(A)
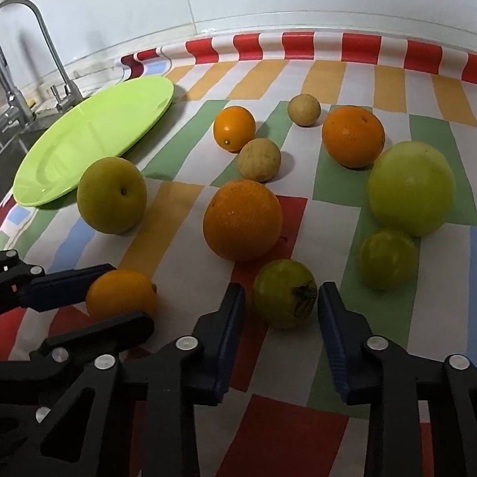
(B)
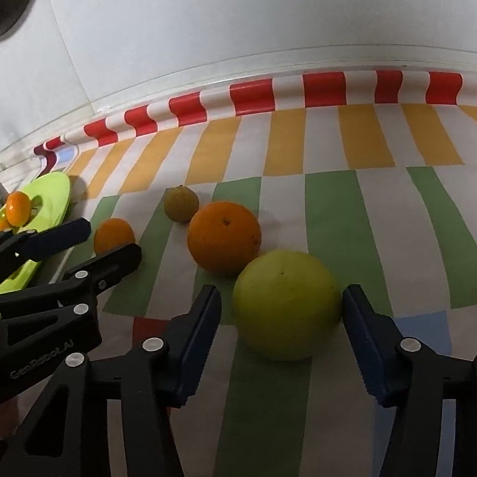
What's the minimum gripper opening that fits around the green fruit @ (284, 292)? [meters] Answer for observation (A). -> 0.027m
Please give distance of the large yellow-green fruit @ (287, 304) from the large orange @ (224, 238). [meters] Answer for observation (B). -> 0.055m
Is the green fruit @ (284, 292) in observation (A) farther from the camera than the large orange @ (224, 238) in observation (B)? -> no
